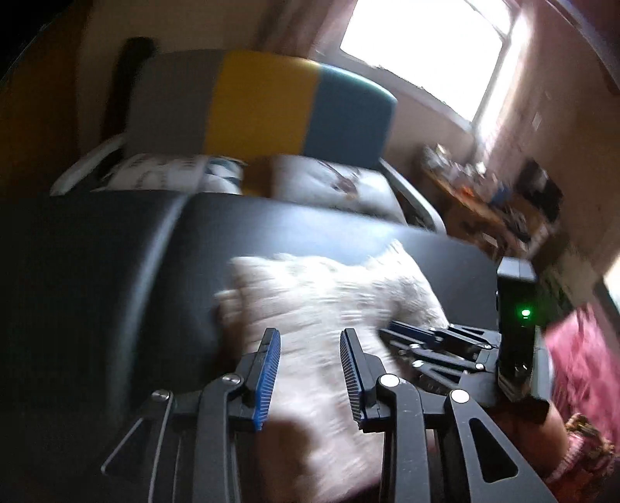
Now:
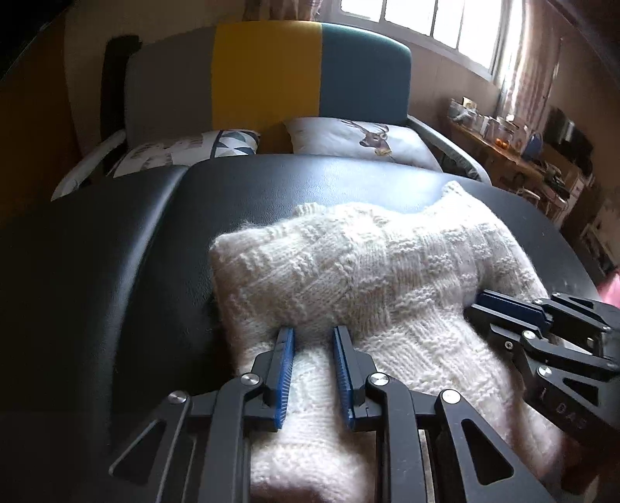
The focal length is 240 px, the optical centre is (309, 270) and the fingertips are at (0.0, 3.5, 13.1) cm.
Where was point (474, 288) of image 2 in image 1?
[386, 319]
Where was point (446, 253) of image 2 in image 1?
[371, 294]
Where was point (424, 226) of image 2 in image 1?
[360, 276]
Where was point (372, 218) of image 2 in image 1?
[327, 266]
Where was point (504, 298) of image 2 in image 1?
[405, 325]
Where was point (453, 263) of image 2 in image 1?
[375, 301]
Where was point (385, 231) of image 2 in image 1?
[333, 276]
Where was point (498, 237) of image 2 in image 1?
[413, 287]
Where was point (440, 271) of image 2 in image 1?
[366, 304]
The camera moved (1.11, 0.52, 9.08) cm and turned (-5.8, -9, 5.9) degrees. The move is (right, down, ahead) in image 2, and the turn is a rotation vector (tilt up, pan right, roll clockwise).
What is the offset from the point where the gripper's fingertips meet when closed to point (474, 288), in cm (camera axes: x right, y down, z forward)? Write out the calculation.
Match in image 1: (386, 319)
Lens distortion: too large to triangulate
Depth ≈ 12.9 cm
Right of the camera ≈ 10.8 cm
Down from the camera ≈ 1.2 cm
Offset = (right, down, depth) − fingertips = (10.8, 1.2, 12.9) − (0.0, 3.5, 13.1) = (10.8, -2.3, -0.2) cm
Is that point where the fingertips would close? no
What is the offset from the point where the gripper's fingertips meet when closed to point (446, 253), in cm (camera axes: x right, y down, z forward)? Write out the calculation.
Match in image 1: (371, 294)
Lens distortion: too large to triangulate
Depth ≈ 13.0 cm
Right of the camera ≈ 8.5 cm
Down from the camera ≈ -1.0 cm
Offset = (right, down, depth) − fingertips = (8.5, -1.0, 13.0) − (0.0, 3.5, 13.1) = (8.5, -4.5, -0.1) cm
Is that point where the fingertips would close? no
